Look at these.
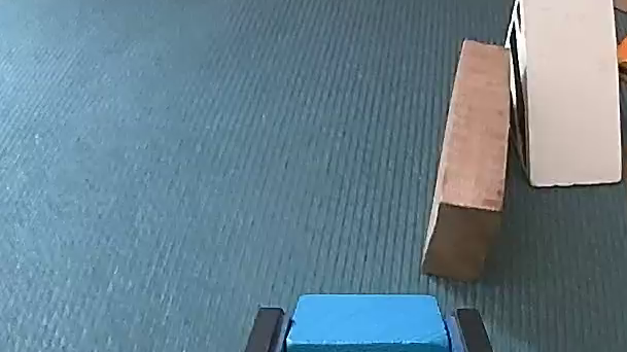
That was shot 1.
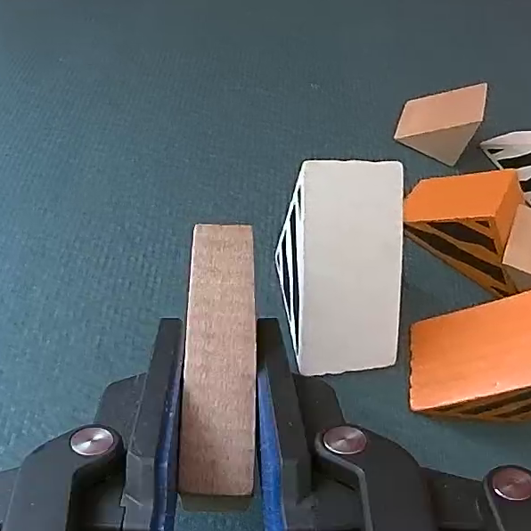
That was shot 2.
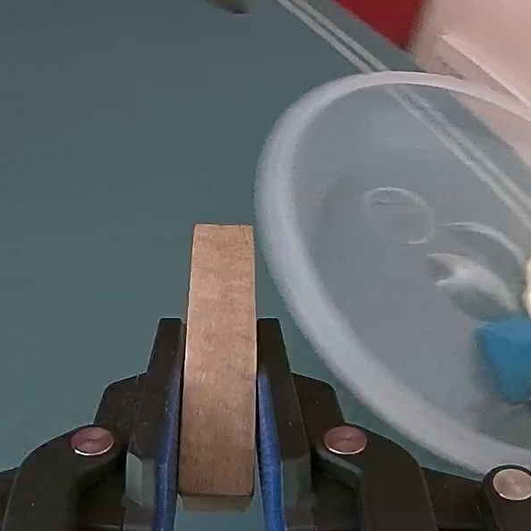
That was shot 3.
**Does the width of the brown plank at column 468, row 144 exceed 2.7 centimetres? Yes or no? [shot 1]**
no

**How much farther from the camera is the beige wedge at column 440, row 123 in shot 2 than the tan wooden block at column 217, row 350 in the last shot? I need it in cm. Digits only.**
10.4

